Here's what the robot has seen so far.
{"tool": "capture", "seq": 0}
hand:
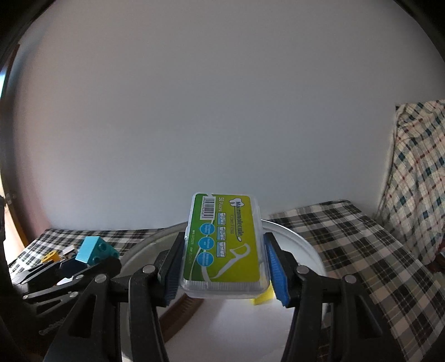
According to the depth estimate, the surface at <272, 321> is 15.2 centimetres from the camera.
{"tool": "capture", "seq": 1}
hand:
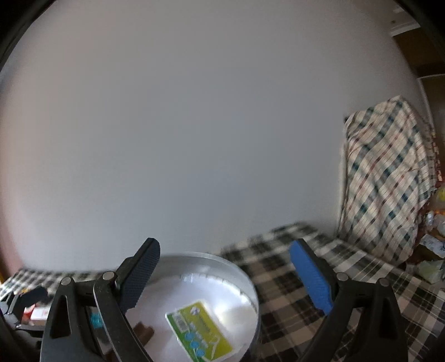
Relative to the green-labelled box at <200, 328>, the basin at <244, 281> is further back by 6.5 centimetres.
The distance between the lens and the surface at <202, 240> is 39.4 centimetres.
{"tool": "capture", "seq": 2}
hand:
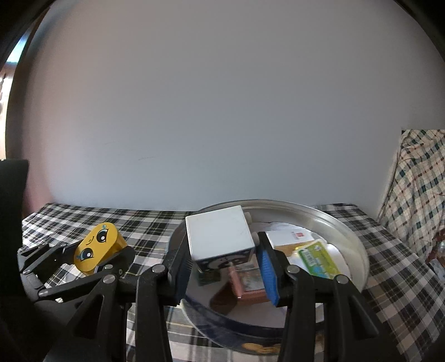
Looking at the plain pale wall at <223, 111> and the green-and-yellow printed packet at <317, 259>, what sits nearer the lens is the green-and-yellow printed packet.
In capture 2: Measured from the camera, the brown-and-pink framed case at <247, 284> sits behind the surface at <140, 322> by 12.4 centimetres.
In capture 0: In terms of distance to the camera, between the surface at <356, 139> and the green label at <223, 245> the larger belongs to the surface at <356, 139>.
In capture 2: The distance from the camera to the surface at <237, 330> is 9.7 centimetres.
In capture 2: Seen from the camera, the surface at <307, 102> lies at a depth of 34.3 centimetres.
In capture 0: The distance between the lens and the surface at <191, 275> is 8.3 centimetres.
